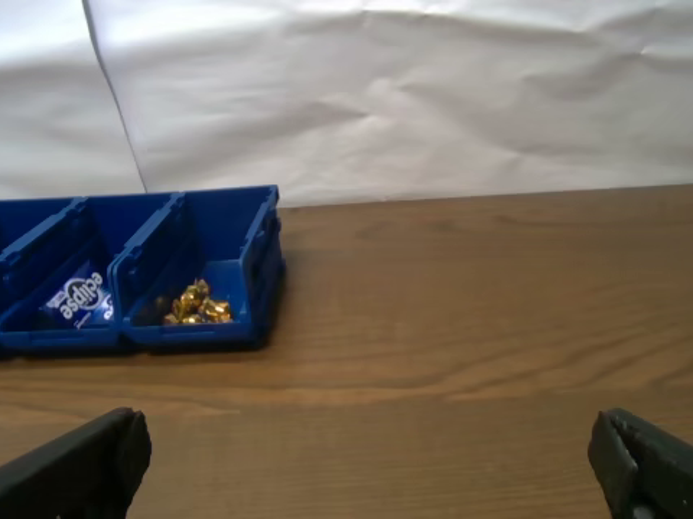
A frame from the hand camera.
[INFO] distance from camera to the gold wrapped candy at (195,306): 41.1 cm.
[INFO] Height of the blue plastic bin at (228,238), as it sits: 8.4 cm.
